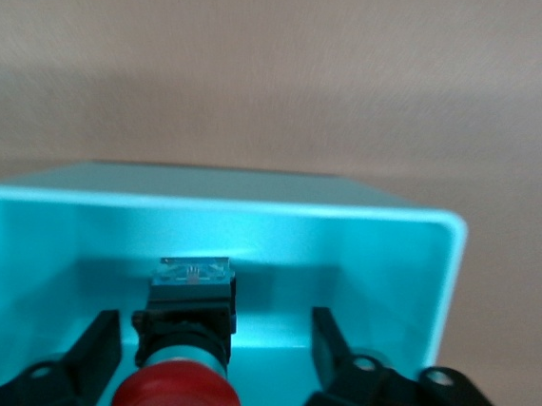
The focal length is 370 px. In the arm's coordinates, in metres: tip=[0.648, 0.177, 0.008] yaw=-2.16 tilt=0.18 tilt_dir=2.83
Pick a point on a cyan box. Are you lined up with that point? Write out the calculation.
Cyan box: pixel (19, 224)
Going straight down, the gripper lands at: (217, 321)
Error right in the image ≈ -0.067 m
Error up in the image ≈ 0.056 m
Image right, in the arm's axes = (cos(yaw), sin(yaw)) = (cos(-2.16), sin(-2.16)) = (-0.556, -0.831)
Image up, in the arm's axes = (-sin(yaw), cos(yaw)) = (0.831, -0.556)
Move = error right * image right + error up * image up = -0.067 * (-0.556, -0.831) + 0.056 * (0.831, -0.556) = (0.084, 0.025) m
Target = tip + move = (0.648, 0.177) + (0.084, 0.025) = (0.732, 0.202) m
Distance to move = sqrt(0.084^2 + 0.025^2) = 0.088 m
Lined up (within 0.02 m)? 0.088 >= 0.02, so no
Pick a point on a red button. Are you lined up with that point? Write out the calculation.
Red button: pixel (183, 368)
Going straight down, the gripper lands at: (217, 321)
Error right in the image ≈ -0.008 m
Error up in the image ≈ 0.023 m, after correcting for the viewing angle (in raw pixels, the point is below the landing spot)
Image right, in the arm's axes = (cos(yaw), sin(yaw)) = (cos(-2.16), sin(-2.16)) = (-0.556, -0.831)
Image up, in the arm's axes = (-sin(yaw), cos(yaw)) = (0.831, -0.556)
Move = error right * image right + error up * image up = -0.008 * (-0.556, -0.831) + 0.023 * (0.831, -0.556) = (0.024, -0.006) m
Target = tip + move = (0.648, 0.177) + (0.024, -0.006) = (0.672, 0.171) m
Distance to move = sqrt(0.024^2 + (-0.006)^2) = 0.025 m
Lined up (within 0.02 m)? 0.025 >= 0.02, so no
